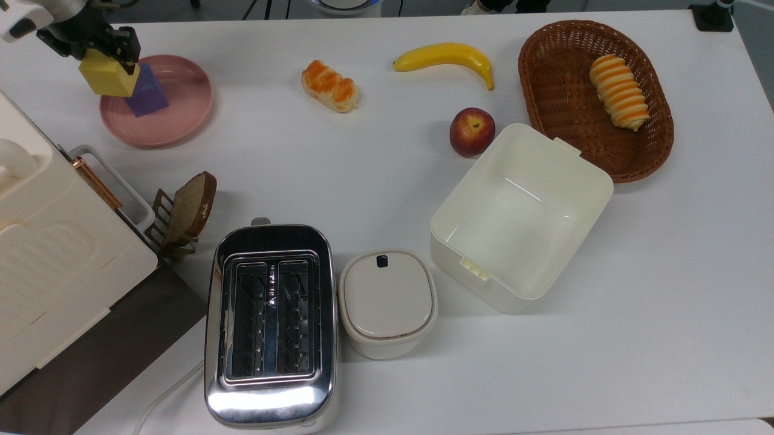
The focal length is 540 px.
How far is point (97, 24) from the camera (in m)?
0.761
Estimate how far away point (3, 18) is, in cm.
67.3
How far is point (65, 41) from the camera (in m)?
0.756
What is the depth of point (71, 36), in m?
0.746
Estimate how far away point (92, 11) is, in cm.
74.6
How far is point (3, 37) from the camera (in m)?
0.680
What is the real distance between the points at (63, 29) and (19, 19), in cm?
6.2
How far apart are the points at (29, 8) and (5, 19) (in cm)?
3.6
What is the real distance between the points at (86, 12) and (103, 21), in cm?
4.1
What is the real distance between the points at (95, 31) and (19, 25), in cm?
10.0
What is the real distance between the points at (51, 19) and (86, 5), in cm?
6.0
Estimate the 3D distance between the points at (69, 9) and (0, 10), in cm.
7.7
